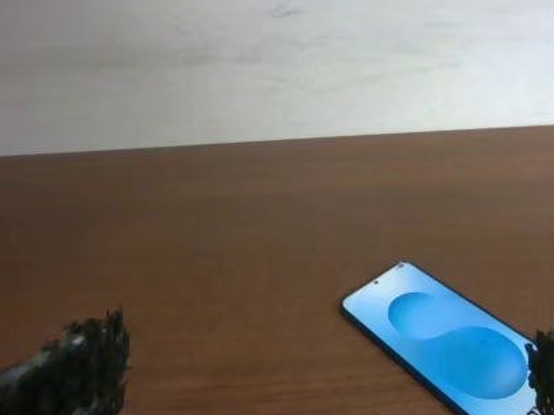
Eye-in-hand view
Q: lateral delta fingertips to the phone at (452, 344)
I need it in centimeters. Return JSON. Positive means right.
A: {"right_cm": 7.7}
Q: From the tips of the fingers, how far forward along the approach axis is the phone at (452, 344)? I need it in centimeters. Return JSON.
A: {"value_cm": 14.9}
